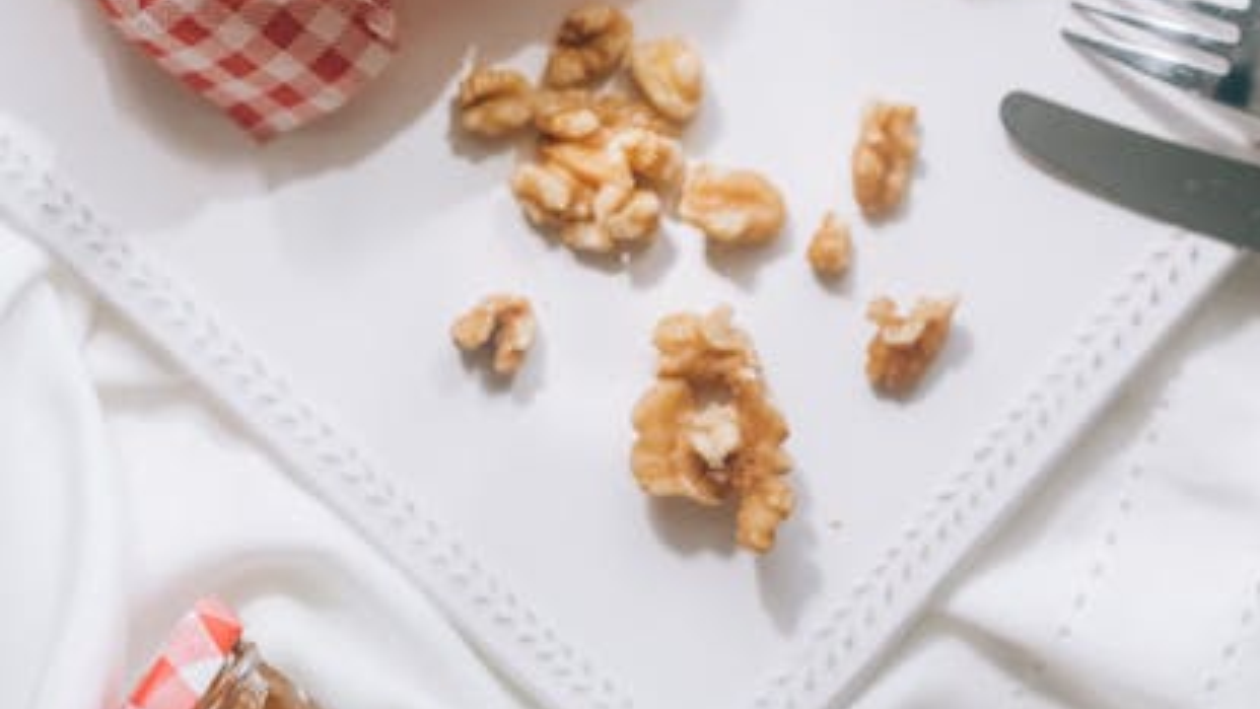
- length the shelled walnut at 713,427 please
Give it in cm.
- 3.6 centimetres.
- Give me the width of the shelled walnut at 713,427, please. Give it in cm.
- 2.3 centimetres.
